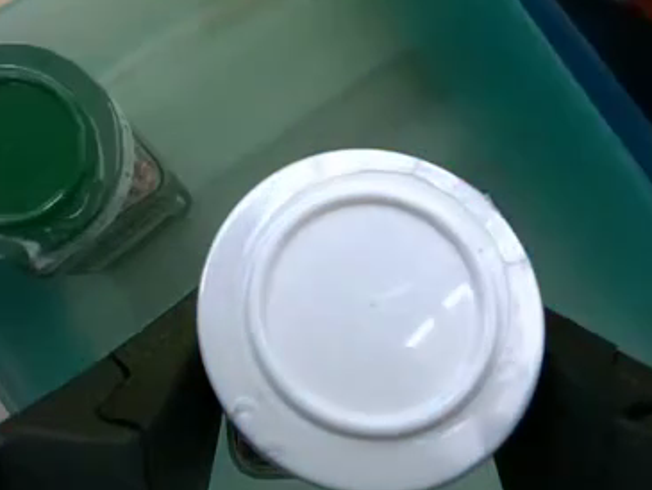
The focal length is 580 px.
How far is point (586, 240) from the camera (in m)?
0.230
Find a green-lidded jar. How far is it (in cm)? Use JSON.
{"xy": [18, 152], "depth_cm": 11.5}
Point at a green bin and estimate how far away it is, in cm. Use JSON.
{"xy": [302, 36], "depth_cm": 23.2}
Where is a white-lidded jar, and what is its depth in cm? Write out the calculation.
Position in the image: (372, 304)
Endpoints: (199, 322), (543, 322)
Size in the image = 543 − 199 = 344 px
Actual size ≈ 4.4 cm
Depth = focal length × actual size / size in the image = 580 × 4.4 / 344 = 7.4 cm
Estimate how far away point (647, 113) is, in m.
0.238
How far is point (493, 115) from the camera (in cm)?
23.3
